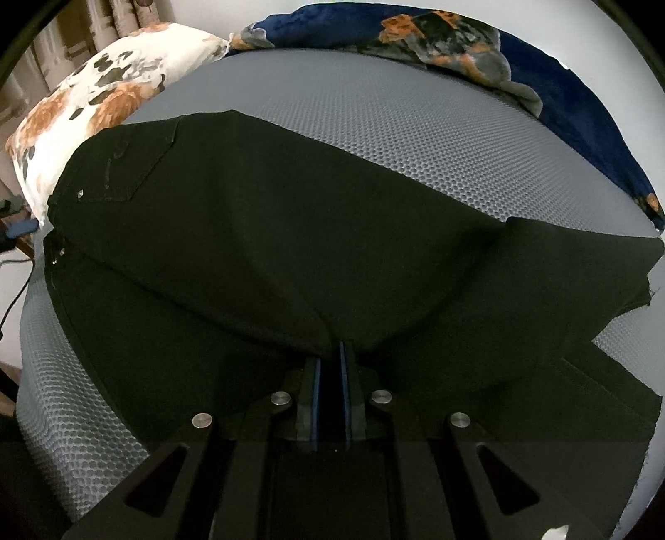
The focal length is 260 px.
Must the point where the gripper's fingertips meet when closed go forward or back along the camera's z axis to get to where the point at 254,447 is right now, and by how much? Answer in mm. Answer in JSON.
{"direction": "back", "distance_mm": 73}

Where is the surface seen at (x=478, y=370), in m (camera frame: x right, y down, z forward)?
(0.072, 0.044, 0.104)

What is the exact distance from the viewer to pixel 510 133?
0.215m

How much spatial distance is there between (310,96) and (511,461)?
342 millimetres

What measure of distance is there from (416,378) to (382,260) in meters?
0.064

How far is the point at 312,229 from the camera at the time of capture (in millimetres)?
146

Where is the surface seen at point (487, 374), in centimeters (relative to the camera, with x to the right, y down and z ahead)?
(7.8, 4.6, 10.3)

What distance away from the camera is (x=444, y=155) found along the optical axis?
0.190 metres

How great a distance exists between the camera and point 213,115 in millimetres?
206

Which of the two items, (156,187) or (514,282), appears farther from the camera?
(156,187)

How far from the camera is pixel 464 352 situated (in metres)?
0.109

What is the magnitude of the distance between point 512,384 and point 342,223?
0.431 feet

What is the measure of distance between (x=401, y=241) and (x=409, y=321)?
0.046 metres

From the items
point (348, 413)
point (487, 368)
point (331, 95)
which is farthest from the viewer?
point (331, 95)

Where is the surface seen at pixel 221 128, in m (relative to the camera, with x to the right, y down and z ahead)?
(-0.104, -0.145, 0.194)

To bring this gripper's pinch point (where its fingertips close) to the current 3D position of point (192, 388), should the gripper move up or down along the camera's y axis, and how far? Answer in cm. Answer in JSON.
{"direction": "down", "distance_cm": 2.5}

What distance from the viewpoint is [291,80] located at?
0.272 meters

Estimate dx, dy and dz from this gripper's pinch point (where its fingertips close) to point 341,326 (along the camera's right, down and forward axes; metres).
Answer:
(0.004, -0.014, -0.005)

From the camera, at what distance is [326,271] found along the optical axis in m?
0.136

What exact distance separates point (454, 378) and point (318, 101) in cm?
29.1

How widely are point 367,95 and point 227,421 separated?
0.323m

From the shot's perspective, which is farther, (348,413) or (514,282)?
(514,282)

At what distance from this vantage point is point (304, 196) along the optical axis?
0.154m

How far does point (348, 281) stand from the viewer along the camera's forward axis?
5.22 inches

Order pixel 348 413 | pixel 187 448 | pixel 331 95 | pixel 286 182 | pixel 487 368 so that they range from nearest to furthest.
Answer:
pixel 187 448, pixel 348 413, pixel 487 368, pixel 286 182, pixel 331 95

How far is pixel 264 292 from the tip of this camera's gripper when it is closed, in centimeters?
4.8

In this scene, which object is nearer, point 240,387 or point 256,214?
point 240,387
